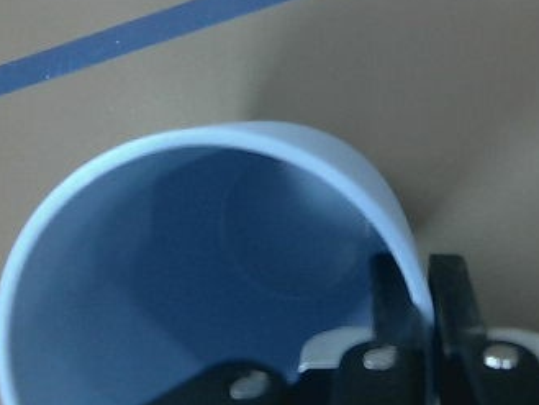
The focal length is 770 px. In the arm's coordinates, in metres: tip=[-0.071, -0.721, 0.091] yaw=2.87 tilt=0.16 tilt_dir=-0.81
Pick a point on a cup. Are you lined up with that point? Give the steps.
Cup: pixel (194, 250)
Going straight down, the gripper lands at: (420, 303)
Gap right in the image: about -0.069 m
Gap up in the image: about -0.005 m (as if seen from straight overhead; perspective puts the point's pixel above the landing spot)
Image right, in the arm's axes = (cos(yaw), sin(yaw)) = (cos(2.87), sin(2.87)) = (-0.963, 0.268)
Image up, in the arm's axes = (-sin(yaw), cos(yaw)) = (-0.268, -0.963)
Move = gap right * image right + gap up * image up = -0.069 * (-0.963, 0.268) + (-0.005) * (-0.268, -0.963) = (0.068, -0.014) m
Target = tip + move = (-0.071, -0.721) + (0.068, -0.014) = (-0.003, -0.735) m
Length of the move = sqrt(0.068^2 + (-0.014)^2) = 0.069 m
Lined up (within 0.02 m)? 0.069 >= 0.02, so no
